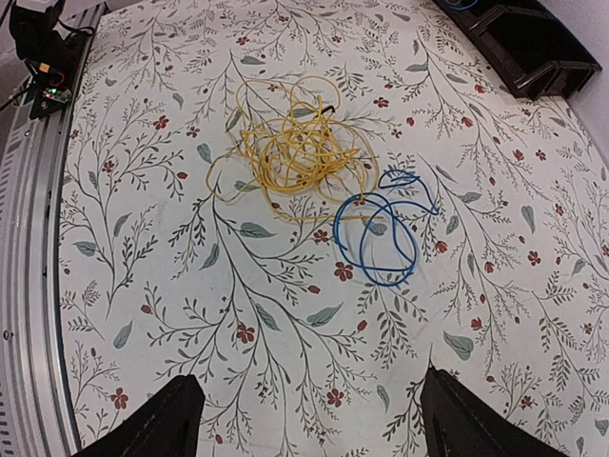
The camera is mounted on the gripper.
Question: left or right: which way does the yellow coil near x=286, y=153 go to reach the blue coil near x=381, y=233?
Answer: Right.

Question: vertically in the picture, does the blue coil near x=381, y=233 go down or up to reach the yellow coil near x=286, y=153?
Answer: Up.

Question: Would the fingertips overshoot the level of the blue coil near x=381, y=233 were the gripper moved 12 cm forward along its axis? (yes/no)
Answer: No.

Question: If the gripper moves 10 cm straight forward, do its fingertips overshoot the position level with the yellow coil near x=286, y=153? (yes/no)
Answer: No.

